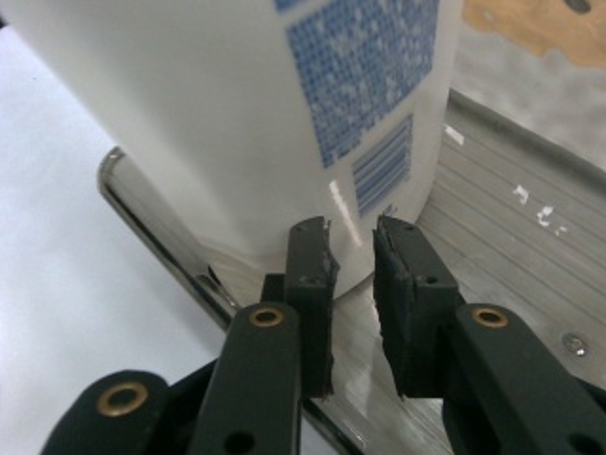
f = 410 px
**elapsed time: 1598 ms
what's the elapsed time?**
The elapsed time is 1598 ms.

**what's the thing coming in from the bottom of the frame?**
It's a black two-fingered gripper with brass-colored rings at its joints.

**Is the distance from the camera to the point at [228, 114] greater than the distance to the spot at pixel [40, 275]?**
nope

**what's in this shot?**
A black two-fingered gripper is in front of a white rounded object with blue printed patches, standing on a ridged grey metal surface.

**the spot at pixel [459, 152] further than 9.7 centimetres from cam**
yep

